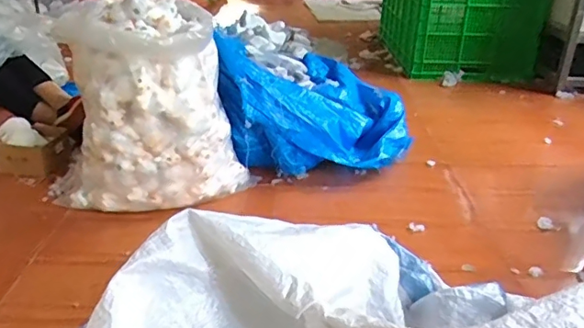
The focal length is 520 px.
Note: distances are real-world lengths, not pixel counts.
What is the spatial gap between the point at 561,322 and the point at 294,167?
1.063 m

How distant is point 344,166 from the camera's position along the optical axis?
5.325ft

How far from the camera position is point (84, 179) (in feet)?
4.746

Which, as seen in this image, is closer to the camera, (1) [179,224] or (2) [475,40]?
(1) [179,224]

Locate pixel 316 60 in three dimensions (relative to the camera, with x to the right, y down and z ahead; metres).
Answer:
(0.104, -0.442, 2.198)

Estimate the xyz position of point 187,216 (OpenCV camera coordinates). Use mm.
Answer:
(-167, 84, 828)

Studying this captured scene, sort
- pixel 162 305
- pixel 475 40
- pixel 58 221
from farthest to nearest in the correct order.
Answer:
1. pixel 475 40
2. pixel 58 221
3. pixel 162 305

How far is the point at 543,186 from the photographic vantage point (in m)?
1.708

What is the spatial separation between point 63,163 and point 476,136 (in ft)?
4.729

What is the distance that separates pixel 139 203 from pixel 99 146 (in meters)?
0.185

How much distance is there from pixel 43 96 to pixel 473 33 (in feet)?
6.026

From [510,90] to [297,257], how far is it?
6.231 feet

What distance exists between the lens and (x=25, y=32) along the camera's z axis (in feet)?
5.929

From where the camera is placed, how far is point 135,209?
1404 millimetres

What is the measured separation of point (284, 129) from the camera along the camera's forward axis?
154.1 centimetres

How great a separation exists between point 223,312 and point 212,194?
650mm

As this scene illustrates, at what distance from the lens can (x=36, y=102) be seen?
5.732 ft

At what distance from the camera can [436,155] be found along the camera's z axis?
6.111ft

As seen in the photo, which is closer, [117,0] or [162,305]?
[162,305]

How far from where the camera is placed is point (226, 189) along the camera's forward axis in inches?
58.90

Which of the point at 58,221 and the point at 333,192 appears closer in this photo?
the point at 58,221

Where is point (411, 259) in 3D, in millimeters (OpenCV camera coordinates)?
(245, 195, 1057)

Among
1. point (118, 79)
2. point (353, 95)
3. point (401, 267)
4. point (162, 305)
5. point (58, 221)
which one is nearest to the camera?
point (162, 305)
